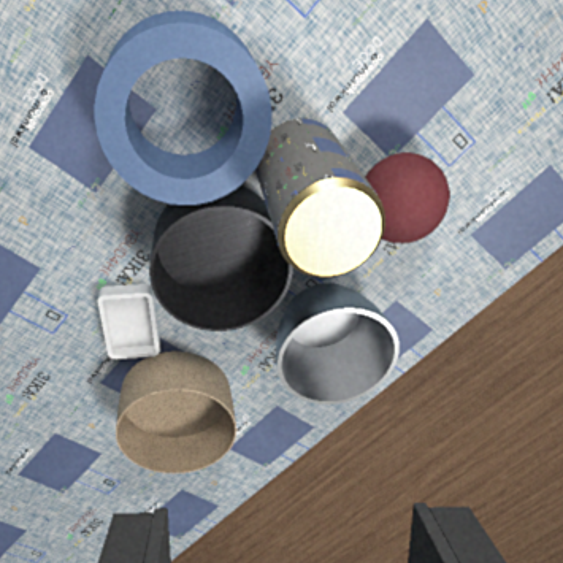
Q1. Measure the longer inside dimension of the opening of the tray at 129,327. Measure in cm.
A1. 6.1

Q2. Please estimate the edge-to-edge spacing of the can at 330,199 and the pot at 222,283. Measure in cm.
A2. 0.4

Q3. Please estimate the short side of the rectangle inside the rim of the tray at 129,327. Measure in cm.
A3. 3.8

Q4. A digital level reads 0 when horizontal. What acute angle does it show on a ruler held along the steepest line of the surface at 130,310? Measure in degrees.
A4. 0

